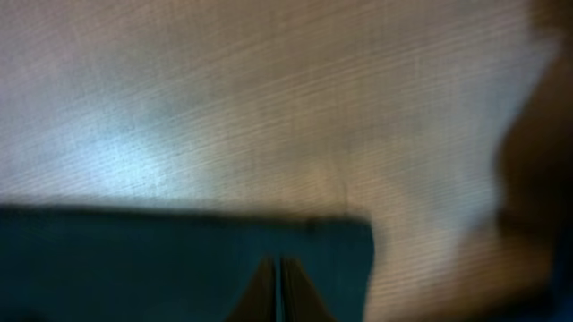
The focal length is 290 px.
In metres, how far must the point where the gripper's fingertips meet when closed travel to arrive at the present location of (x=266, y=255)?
0.088

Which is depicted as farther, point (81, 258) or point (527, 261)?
point (81, 258)

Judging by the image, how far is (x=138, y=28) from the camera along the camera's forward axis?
167mm

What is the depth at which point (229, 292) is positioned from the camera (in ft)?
0.613

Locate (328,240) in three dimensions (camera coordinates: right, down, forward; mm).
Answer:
(26, 47, 172)

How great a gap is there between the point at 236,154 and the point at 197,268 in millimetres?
81

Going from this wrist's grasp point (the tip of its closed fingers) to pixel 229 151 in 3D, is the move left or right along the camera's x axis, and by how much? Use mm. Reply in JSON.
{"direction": "left", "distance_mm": 32}

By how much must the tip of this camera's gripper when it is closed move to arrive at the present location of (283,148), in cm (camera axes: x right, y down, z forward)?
(0.0, -4.1, 7.2)

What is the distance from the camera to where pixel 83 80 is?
17.7 centimetres

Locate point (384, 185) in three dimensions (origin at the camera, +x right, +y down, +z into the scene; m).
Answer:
(0.056, 0.014, 0.162)

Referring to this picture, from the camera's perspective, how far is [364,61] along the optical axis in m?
0.153

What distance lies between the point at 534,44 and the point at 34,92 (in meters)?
0.285

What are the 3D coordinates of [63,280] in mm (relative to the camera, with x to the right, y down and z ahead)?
(-157, 86, 204)

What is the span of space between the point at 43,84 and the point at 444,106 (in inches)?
9.39

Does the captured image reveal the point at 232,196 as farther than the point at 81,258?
No

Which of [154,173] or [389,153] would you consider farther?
[154,173]

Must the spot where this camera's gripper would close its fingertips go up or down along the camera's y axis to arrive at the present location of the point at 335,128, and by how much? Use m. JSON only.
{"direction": "up", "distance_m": 0.052}

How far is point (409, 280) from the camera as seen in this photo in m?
0.169

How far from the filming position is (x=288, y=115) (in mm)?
163

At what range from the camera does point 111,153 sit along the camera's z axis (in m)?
0.183

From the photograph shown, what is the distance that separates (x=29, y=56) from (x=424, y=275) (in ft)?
0.902

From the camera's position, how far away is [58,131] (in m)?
0.186

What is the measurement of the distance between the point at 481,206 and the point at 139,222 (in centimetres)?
20.5

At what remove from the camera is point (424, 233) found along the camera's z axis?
163 mm

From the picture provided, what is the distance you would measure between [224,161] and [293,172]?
4.2cm
